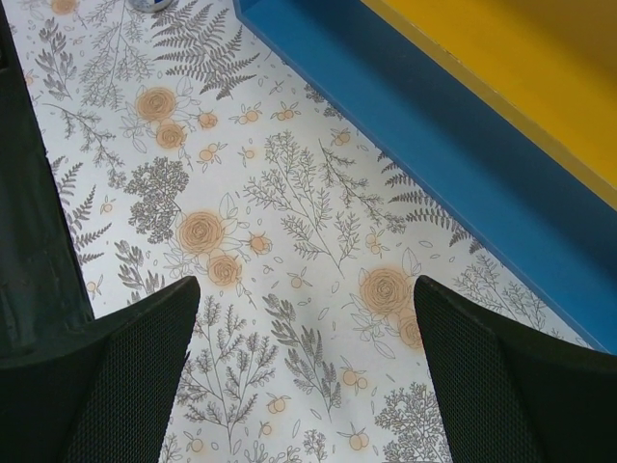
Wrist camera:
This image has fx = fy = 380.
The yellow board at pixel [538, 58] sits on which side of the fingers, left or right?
right

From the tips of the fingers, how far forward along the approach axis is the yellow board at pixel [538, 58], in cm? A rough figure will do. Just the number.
15

